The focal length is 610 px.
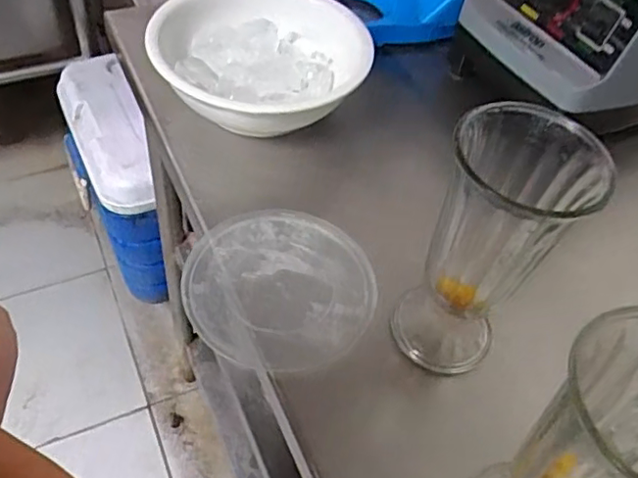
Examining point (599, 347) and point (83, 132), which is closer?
point (599, 347)

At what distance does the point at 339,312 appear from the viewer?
18.41 inches

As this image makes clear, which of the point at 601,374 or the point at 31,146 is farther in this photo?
the point at 31,146

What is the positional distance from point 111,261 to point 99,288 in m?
0.148

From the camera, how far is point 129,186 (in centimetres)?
107.5

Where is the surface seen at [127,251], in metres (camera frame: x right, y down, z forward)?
(-0.376, 0.024, 1.189)

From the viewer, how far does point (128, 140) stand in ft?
3.576

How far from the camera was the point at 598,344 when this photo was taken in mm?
282

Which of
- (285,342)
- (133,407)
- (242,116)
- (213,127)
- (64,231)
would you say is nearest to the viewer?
(285,342)

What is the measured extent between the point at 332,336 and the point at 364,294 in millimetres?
47

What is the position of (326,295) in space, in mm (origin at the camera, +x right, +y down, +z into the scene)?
(6, 44, 478)

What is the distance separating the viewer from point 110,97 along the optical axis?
1206 mm

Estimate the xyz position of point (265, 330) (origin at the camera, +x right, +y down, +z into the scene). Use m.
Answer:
(-0.040, 0.068, 0.452)

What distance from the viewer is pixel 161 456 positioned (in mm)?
1292

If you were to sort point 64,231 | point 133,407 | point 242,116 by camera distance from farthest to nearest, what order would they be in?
point 64,231 → point 133,407 → point 242,116

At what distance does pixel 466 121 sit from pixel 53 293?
1.390 meters

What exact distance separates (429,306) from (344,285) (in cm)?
6.9

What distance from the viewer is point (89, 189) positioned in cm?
114.4

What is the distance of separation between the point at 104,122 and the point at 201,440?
2.248ft

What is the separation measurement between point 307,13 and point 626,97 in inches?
12.95

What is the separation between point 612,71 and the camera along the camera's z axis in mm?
547

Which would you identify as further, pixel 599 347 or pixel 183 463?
pixel 183 463

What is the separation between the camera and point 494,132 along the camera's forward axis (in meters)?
0.368
